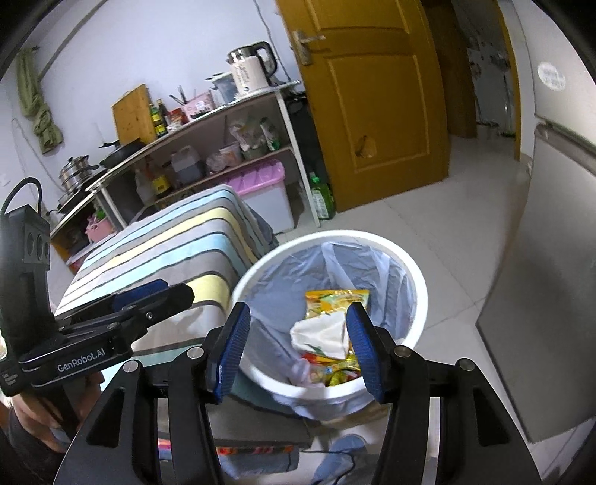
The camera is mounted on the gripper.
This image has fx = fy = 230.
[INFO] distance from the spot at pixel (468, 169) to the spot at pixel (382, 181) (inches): 32.8
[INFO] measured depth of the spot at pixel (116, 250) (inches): 18.5
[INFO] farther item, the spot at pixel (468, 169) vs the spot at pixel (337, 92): spot at pixel (468, 169)
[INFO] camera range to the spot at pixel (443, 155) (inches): 44.3
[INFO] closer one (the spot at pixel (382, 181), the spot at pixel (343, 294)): spot at pixel (343, 294)
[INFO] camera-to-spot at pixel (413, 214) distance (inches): 42.0
